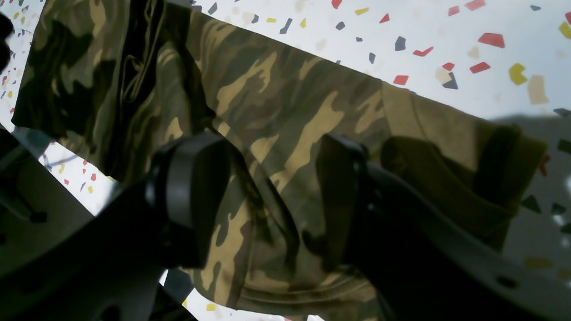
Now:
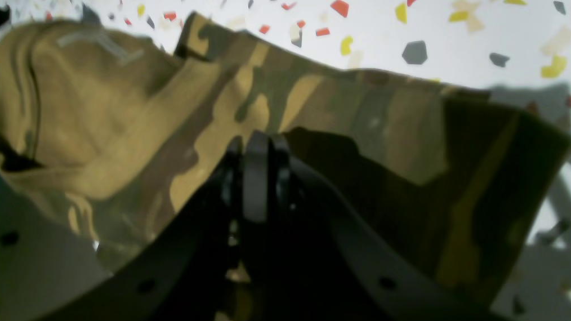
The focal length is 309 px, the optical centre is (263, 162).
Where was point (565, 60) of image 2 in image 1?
out of view
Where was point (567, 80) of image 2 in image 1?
out of view
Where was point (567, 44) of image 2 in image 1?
out of view
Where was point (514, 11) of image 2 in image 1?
out of view
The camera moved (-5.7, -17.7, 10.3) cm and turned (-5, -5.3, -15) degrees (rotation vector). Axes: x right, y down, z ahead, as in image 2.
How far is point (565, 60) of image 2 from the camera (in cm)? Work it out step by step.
In image 1: out of view, so can't triangulate
Depth by eye ≈ 15.3 cm
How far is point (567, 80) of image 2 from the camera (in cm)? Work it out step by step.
In image 1: out of view, so can't triangulate
Depth by eye ≈ 15.2 cm
